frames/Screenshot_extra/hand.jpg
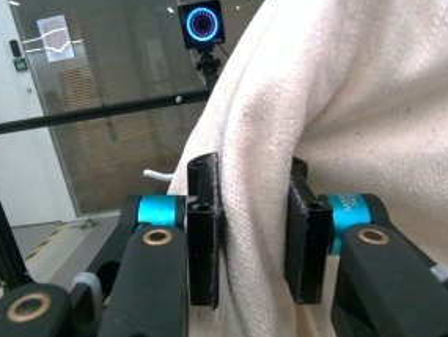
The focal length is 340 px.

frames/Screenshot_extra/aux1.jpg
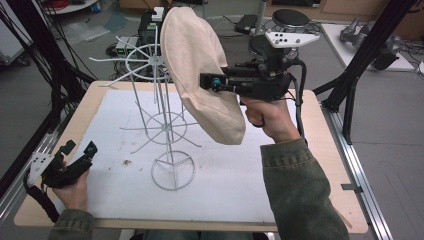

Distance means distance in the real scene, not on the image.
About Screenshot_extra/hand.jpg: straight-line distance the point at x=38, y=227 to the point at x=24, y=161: 0.57 m
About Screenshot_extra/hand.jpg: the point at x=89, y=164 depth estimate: 2.67 m
